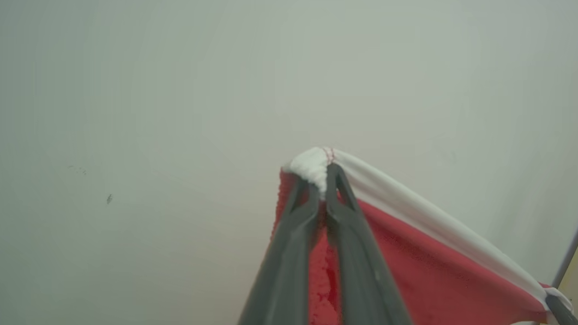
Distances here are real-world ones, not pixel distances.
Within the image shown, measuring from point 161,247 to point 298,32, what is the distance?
38.8 centimetres

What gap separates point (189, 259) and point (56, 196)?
0.215 m

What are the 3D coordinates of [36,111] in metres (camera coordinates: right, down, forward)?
(-0.291, -0.059, 0.312)

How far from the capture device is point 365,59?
437 mm

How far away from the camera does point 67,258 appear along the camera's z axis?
0.272m

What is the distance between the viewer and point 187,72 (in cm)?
38.4

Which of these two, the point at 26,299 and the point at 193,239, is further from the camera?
the point at 193,239

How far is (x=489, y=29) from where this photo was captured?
0.462 m

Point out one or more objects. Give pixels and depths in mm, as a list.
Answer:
- wall (180, 65): 381 mm

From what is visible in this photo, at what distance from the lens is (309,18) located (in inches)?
16.18

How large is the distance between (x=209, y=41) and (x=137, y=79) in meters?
0.112

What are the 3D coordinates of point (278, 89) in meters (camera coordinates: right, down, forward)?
(-0.016, -0.117, 0.421)

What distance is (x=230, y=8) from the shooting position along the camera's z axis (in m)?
0.390

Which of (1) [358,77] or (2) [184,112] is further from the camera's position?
(1) [358,77]

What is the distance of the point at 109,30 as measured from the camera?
1.154ft

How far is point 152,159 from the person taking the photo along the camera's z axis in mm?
379

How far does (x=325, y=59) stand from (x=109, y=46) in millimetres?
302

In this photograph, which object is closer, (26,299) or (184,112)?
(26,299)
